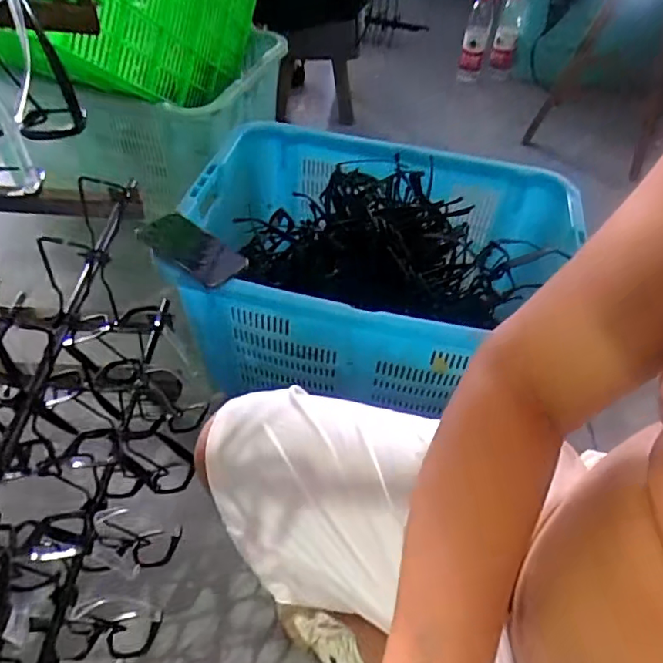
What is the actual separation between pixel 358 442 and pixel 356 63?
66.13 inches

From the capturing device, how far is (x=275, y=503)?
0.497 meters

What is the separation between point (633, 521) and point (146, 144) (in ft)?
3.446

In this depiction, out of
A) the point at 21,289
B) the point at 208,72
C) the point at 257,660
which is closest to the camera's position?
the point at 257,660

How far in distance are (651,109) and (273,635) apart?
1829 mm

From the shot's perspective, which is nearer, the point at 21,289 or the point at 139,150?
the point at 21,289

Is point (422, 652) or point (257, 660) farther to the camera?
point (257, 660)

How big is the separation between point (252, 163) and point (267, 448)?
2.183 ft

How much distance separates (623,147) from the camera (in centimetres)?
173.3

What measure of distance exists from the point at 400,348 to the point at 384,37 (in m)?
1.799

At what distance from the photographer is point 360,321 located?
0.749 m

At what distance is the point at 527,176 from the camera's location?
3.345 feet

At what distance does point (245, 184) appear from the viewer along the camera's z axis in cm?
103.2

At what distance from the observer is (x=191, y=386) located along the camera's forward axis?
3.236 feet

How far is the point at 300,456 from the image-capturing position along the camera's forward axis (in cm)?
50.7

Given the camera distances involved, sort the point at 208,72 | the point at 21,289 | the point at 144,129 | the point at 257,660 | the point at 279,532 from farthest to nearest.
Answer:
the point at 208,72 > the point at 144,129 > the point at 21,289 > the point at 257,660 > the point at 279,532

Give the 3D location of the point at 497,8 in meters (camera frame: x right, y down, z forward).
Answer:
(0.609, -1.185, 1.960)

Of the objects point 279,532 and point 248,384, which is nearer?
point 279,532

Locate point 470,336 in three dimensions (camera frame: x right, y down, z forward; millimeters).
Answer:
(191, 7, 739)

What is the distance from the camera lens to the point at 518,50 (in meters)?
1.989

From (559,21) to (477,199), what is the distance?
1224 mm

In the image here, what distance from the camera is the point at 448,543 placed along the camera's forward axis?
318mm

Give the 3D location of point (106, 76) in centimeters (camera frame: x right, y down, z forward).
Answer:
(-36.5, -41.5, 89.1)
